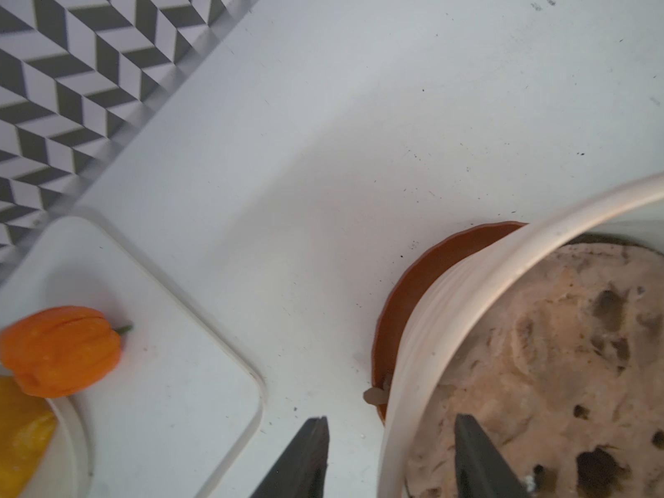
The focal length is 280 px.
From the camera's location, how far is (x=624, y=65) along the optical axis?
0.693ft

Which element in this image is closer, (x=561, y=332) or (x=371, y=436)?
(x=561, y=332)

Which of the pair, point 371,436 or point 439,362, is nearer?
point 439,362

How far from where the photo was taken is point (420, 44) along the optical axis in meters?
0.253

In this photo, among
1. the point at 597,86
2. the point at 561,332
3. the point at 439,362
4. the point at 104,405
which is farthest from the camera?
the point at 104,405

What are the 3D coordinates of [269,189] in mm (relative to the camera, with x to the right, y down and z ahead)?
(-55, -50, 266)

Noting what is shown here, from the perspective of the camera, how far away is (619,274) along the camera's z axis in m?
0.104

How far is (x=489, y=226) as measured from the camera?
206mm

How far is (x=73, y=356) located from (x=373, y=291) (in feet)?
0.746

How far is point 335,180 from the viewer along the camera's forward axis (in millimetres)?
246

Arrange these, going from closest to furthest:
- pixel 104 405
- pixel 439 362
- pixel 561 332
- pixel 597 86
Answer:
pixel 439 362, pixel 561 332, pixel 597 86, pixel 104 405

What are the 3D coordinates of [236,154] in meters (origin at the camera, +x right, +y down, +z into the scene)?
(-0.088, -0.083, 0.283)

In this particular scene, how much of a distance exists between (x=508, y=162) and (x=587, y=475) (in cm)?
20.0

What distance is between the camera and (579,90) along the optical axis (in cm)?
21.7

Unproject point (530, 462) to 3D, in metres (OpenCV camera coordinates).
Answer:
(0.086, 0.087, 0.107)

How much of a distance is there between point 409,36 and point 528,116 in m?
0.126

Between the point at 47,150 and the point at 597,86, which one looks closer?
the point at 597,86

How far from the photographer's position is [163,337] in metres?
0.269

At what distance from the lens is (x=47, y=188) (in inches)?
12.75

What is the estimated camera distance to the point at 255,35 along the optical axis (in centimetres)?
29.5

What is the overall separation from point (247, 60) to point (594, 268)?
32.3 cm

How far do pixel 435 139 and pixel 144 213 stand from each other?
283mm

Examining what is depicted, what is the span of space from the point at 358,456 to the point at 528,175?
25.7 centimetres
